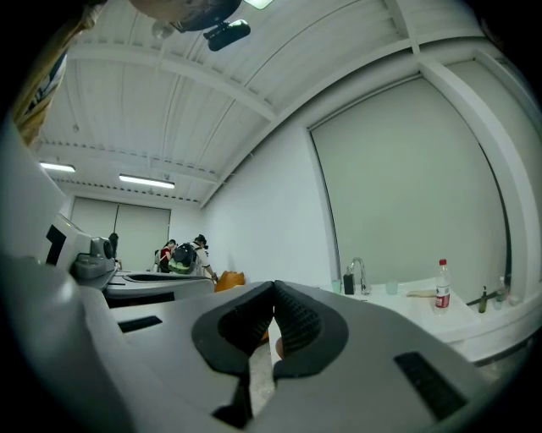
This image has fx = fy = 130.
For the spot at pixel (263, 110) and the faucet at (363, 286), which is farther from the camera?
the spot at pixel (263, 110)
